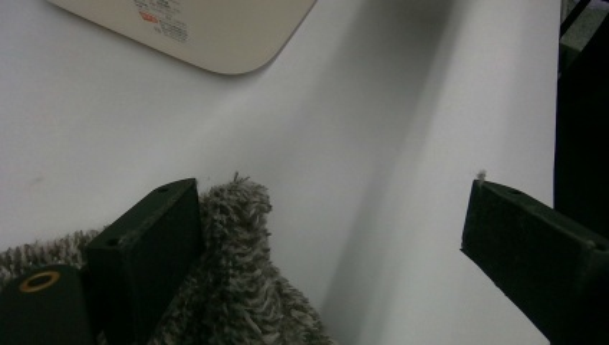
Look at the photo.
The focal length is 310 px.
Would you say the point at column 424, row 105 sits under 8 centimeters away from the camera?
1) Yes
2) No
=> 2
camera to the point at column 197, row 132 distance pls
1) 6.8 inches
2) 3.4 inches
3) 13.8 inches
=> 1
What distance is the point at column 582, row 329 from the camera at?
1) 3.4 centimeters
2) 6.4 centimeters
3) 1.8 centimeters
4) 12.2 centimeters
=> 2
